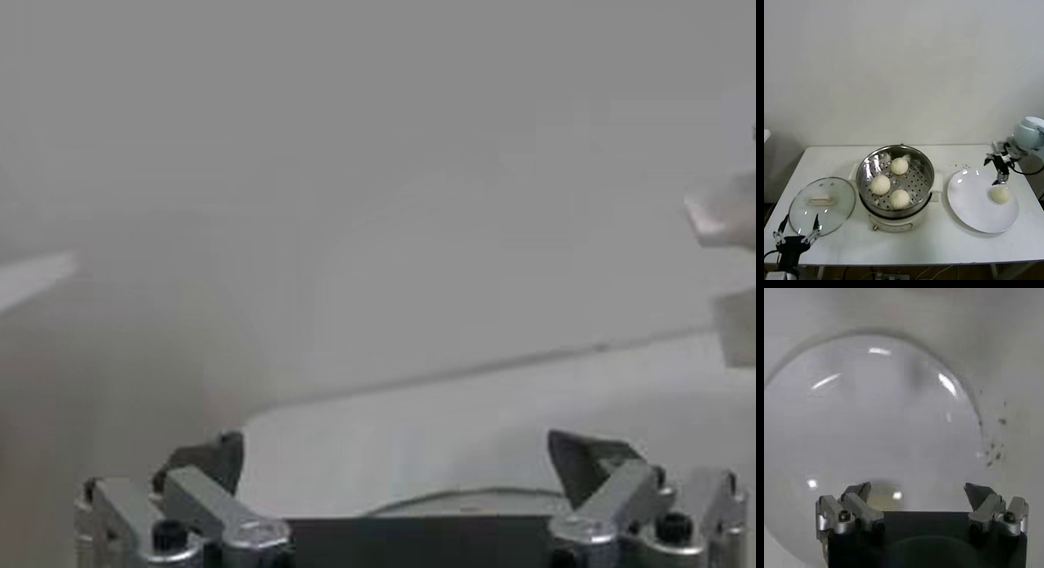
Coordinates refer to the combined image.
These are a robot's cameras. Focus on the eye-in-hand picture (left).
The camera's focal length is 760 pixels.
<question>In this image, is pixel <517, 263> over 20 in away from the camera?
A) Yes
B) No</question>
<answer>A) Yes</answer>
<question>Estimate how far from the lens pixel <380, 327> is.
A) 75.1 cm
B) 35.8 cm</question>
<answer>A) 75.1 cm</answer>
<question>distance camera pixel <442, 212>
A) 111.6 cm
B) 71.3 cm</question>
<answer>B) 71.3 cm</answer>
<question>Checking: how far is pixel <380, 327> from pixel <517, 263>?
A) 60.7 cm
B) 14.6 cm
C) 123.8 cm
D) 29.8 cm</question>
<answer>B) 14.6 cm</answer>
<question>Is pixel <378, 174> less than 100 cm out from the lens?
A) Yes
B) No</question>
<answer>A) Yes</answer>
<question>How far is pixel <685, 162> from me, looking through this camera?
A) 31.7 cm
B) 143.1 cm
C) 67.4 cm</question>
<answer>C) 67.4 cm</answer>
